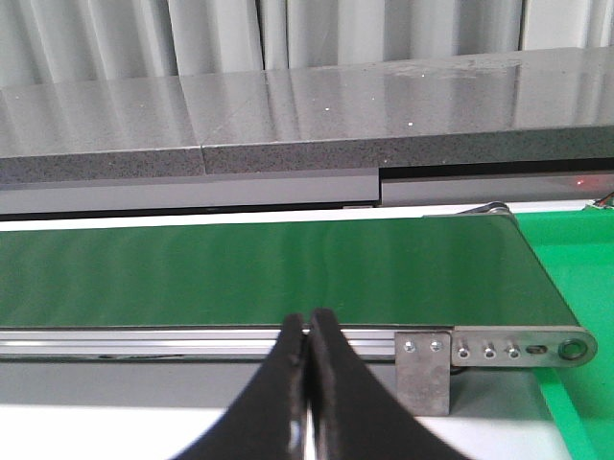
Prompt: Please tell me whether point (x=535, y=281) or point (x=57, y=374) is farther from the camera. Reply in plain English.
Response: That would be point (x=57, y=374).

Prompt: How far does the camera sit from the green conveyor belt at (x=270, y=273)? Reply in plain English.
Response: It's roughly 14.2 inches from the lens.

Prompt: What's the as-the-crow-flies distance from the green conveyor belt at (x=270, y=273) to point (x=120, y=394)? Reply in plain English.
Response: Just about 5.8 inches.

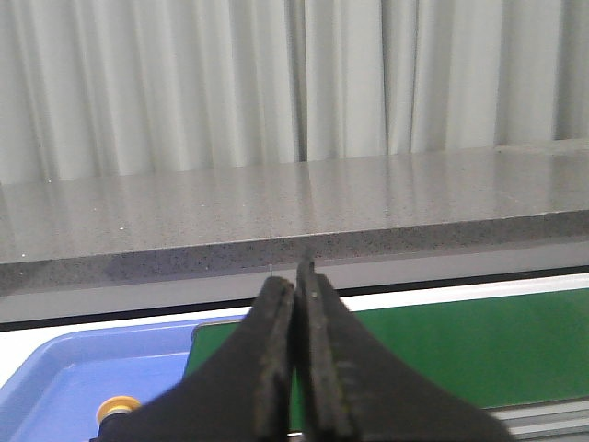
Prompt: Please tell me whether the blue tray at (x=65, y=367) or the green conveyor belt at (x=443, y=350) is farther from the camera. Reply in plain English.
Response: That would be the blue tray.

Prompt: How far does the camera sit from point (x=278, y=271)? Reply in plain English.
Response: It's roughly 24.4 inches from the lens.

Prompt: What's the as-the-crow-flies distance from the green conveyor belt at (x=443, y=350) to point (x=278, y=271)? Reply in plain English.
Response: Just about 11.4 inches.

